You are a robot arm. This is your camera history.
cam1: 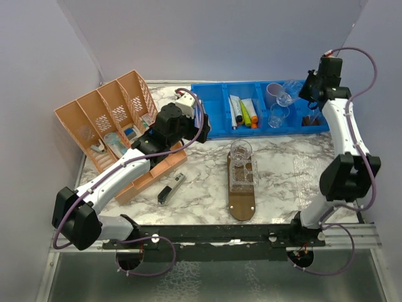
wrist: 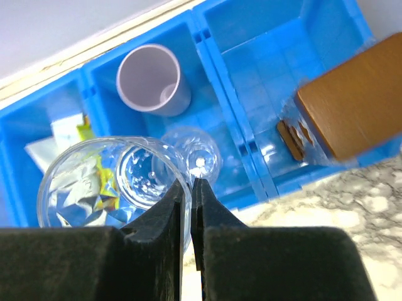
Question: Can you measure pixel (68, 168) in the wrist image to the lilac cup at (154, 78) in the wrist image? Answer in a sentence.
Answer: Measured in 3D, the distance from pixel (68, 168) in the wrist image to the lilac cup at (154, 78) in the wrist image is 8.5 inches.

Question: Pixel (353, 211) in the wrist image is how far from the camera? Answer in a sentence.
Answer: Relative to the camera, pixel (353, 211) in the wrist image sits at a depth of 13.1 inches.

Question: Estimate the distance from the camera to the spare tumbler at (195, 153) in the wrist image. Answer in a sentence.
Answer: The spare tumbler at (195, 153) in the wrist image appears at a camera distance of 12.9 inches.

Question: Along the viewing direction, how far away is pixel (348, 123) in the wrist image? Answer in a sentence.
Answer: Seen from the camera, pixel (348, 123) in the wrist image lies at a depth of 6.4 inches.

